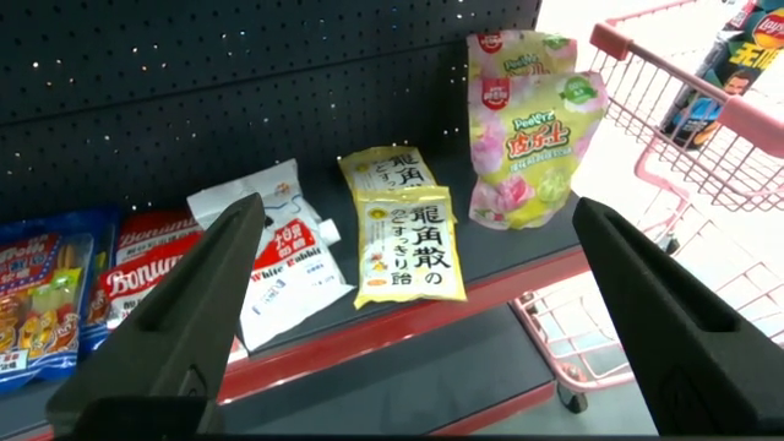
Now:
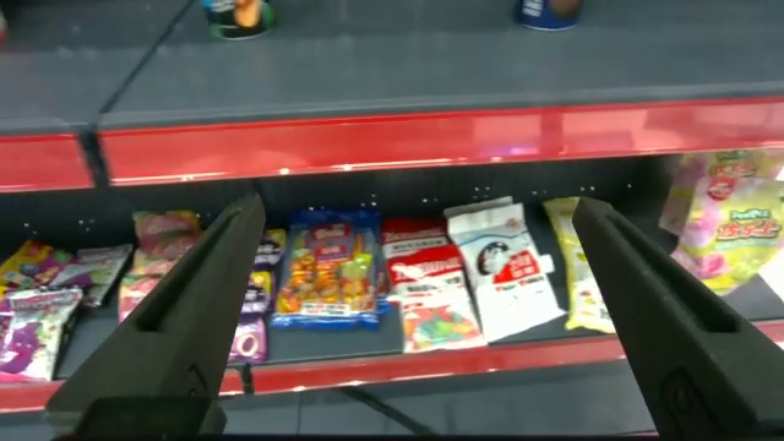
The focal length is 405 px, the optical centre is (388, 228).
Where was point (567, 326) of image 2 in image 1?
[356, 305]
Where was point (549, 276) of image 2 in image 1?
[332, 246]
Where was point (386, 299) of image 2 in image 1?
[104, 326]
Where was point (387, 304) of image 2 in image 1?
[105, 333]
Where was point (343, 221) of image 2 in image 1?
[48, 231]
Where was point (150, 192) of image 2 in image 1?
out of view
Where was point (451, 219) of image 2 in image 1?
[190, 199]
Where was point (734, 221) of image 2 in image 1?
[519, 131]
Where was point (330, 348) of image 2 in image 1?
out of view
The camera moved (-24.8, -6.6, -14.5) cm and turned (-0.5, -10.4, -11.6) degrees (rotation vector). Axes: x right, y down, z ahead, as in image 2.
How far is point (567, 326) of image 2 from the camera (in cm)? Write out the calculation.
In image 1: (356, 305)
Lens distortion: small
Without the rotation = (356, 305) rotated by (0.5, 10.4, 11.6) degrees = (415, 301)
Parallax in x = 415 − 567 = -152 px
Pixels from centre = 415 − 388 = 27 px
Depth = (focal length × move right − pixels from centre × move ahead) ÷ parallax = (405 × (-24.8) − 27 × (-14.5)) ÷ (-152) = (-10044 − (-391.5)) ÷ (-152) = -9652.5 ÷ (-152) = 63.5 cm
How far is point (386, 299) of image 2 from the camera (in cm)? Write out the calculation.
In image 1: (104, 326)
Lens distortion: small
Without the rotation = (104, 326) rotated by (0.5, 10.4, 11.6) degrees = (191, 266)
Parallax in x = 191 − 386 = -195 px
Pixels from centre = 191 − 388 = -197 px
Depth = (focal length × move right − pixels from centre × move ahead) ÷ parallax = (405 × (-24.8) − (-197) × (-14.5)) ÷ (-195) = (-10044 − 2856.5) ÷ (-195) = -12900.5 ÷ (-195) = 66.2 cm
